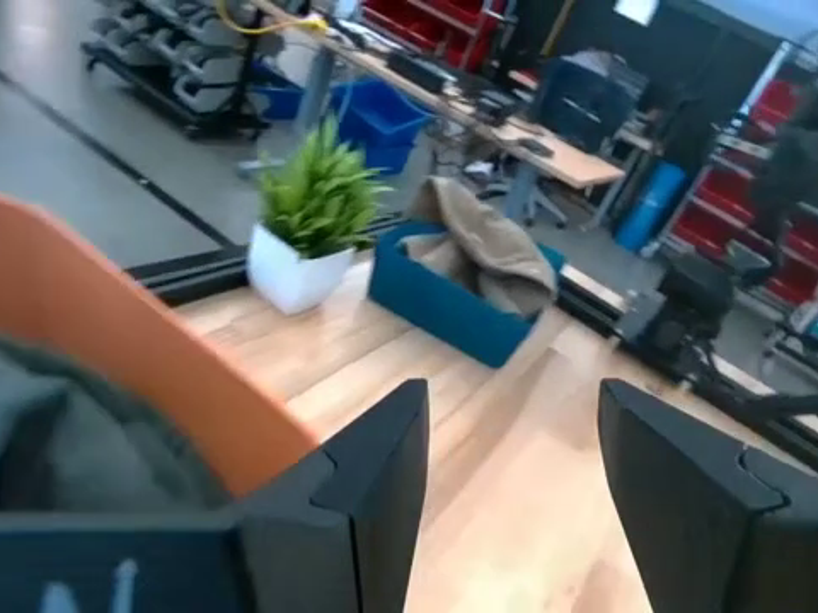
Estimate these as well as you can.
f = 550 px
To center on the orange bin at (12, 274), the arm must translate left.
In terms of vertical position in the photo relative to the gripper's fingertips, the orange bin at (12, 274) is further up.
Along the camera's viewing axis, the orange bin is 29.0 cm out.
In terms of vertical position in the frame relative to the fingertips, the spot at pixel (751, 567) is further down.
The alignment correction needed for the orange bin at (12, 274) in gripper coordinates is 25.2 cm left and 2.5 cm down.
